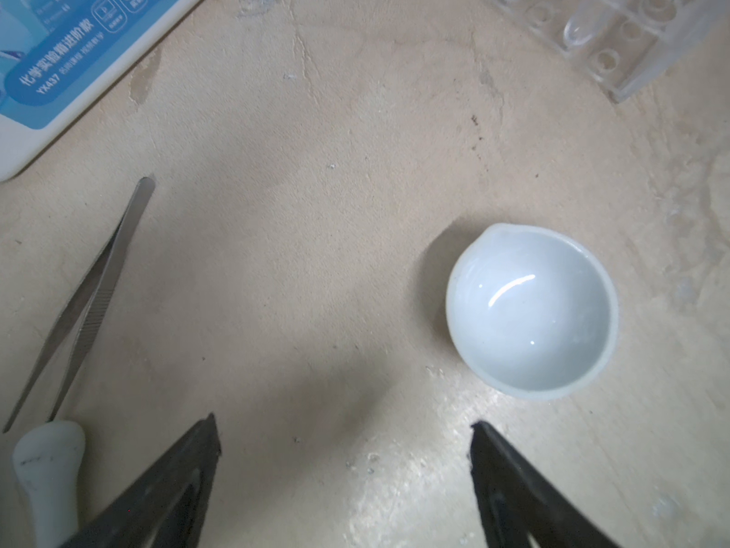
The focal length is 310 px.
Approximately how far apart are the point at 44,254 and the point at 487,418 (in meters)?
0.245

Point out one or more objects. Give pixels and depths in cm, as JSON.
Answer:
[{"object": "table", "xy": [301, 238], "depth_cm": 15.6}, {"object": "white pestle", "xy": [48, 469], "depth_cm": 12.9}]

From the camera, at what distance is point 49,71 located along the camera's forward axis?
13.1 cm

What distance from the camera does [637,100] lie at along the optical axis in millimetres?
160

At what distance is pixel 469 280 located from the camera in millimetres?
135

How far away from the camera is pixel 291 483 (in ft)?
0.482

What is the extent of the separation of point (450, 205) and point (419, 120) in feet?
0.147

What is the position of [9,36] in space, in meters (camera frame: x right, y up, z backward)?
(-0.146, 0.091, -0.112)

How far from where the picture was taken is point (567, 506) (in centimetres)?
6.6

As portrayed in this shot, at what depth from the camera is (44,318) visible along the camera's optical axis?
0.506ft

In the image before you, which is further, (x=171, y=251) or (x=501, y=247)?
(x=171, y=251)

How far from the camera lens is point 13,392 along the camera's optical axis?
5.96 inches

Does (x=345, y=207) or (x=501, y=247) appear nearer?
(x=501, y=247)

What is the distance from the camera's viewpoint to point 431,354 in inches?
5.94

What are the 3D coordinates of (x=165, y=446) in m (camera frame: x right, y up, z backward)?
(-0.100, -0.080, -0.149)

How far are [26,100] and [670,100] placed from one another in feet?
1.022

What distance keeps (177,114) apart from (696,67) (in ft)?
0.878
